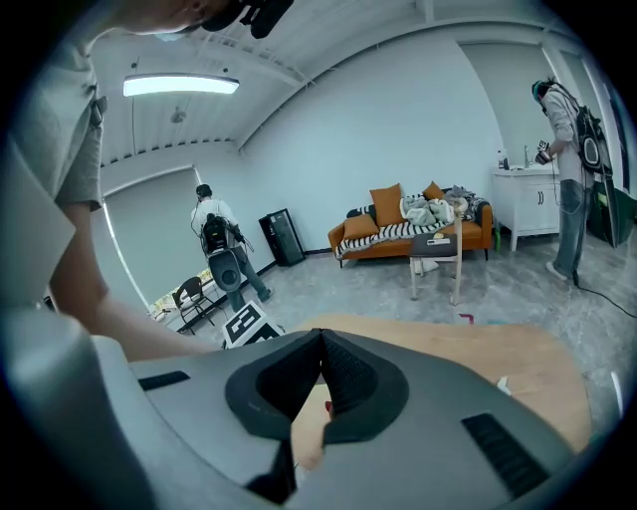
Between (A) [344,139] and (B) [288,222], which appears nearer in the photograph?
(A) [344,139]

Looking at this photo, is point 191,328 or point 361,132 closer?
point 361,132

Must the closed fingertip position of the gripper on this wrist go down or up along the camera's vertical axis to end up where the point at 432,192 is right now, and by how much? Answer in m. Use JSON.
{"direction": "up", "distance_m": 0.765}

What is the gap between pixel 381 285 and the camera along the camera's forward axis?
1385 millimetres

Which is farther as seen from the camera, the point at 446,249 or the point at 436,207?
the point at 436,207

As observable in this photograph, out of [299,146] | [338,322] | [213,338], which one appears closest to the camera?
[338,322]

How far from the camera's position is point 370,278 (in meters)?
1.559

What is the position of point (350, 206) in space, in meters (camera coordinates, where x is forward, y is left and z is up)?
(2.127, -0.422, 0.743)

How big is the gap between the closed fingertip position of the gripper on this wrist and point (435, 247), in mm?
1065

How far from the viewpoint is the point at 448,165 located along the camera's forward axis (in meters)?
1.256

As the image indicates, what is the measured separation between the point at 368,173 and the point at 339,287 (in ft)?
4.930

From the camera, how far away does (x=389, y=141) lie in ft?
4.833

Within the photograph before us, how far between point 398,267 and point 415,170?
1.183 m

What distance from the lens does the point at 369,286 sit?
1.442 metres

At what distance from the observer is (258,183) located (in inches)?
111.54

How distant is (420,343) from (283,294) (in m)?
1.770

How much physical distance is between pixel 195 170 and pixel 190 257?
1581mm

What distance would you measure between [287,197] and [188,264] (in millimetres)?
2109

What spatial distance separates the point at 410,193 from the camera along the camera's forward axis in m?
1.637

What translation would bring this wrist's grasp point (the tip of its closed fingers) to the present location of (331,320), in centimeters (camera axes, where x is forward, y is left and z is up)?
(48.9, -4.7, -20.9)

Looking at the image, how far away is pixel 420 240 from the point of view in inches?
39.90

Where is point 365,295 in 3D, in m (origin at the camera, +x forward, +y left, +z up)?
(1.343, -0.405, -0.355)

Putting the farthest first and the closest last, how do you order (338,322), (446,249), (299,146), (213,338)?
(299,146), (213,338), (446,249), (338,322)

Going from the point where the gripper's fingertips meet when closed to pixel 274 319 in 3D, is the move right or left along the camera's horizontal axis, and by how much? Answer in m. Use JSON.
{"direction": "left", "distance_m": 0.500}

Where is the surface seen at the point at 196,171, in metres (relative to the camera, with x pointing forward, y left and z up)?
(2.041, 2.285, 1.553)

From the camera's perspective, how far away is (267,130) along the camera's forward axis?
217.3 centimetres

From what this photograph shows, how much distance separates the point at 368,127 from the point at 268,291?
253.2 cm
